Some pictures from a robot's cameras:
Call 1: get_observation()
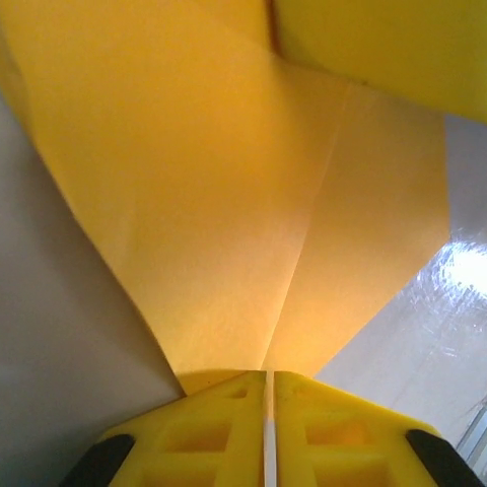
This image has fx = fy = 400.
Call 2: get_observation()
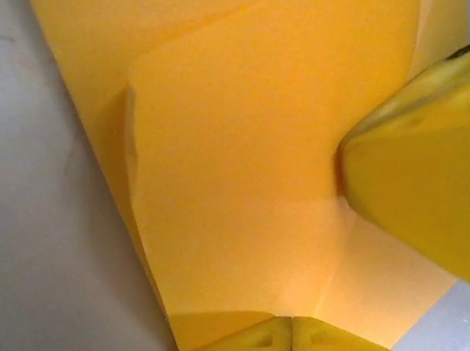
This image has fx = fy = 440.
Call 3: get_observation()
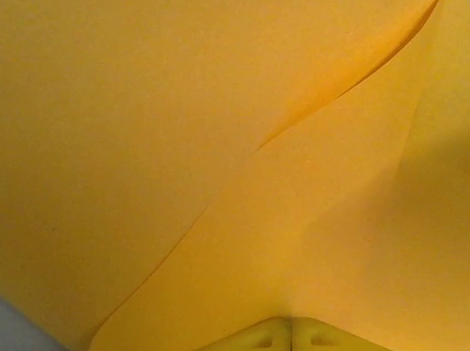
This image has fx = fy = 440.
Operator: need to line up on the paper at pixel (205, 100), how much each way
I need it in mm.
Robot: left 13, up 54
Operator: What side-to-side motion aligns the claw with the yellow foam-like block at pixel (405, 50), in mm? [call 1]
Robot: right 18
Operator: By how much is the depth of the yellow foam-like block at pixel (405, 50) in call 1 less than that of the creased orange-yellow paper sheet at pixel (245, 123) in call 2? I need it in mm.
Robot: 21
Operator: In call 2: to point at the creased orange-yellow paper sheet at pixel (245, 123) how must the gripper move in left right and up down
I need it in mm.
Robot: left 8, up 47
